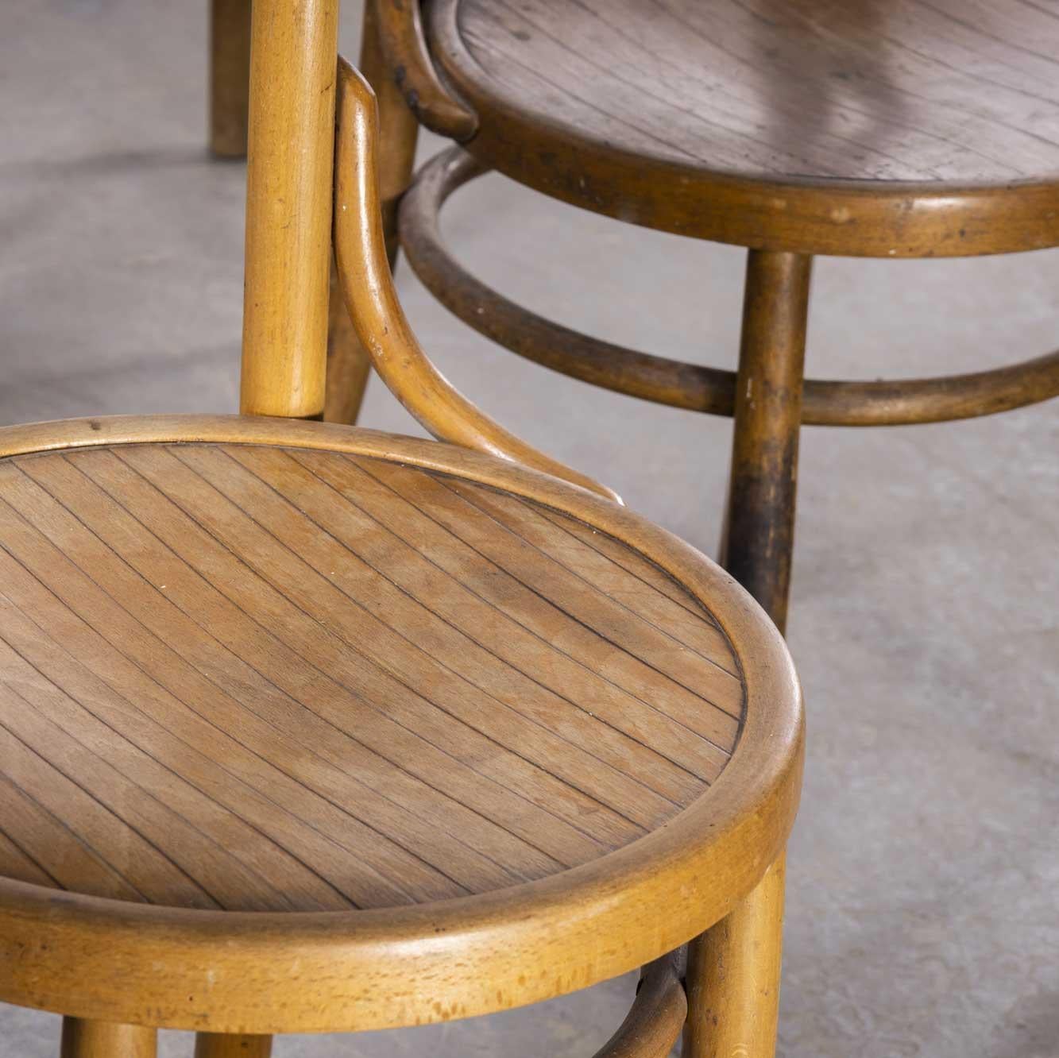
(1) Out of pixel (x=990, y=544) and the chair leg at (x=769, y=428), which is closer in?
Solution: The chair leg at (x=769, y=428)
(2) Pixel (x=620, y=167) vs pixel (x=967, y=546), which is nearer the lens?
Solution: Pixel (x=620, y=167)
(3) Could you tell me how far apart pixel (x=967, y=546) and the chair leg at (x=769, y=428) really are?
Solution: 0.51 m
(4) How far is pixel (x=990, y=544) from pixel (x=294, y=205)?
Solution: 0.91 m
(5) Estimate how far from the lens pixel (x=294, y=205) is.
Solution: 1.07 m
